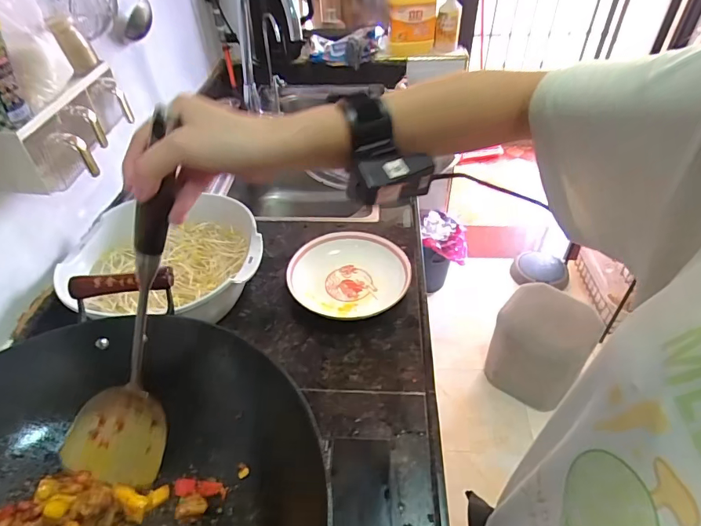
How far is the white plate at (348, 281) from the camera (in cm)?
75.9
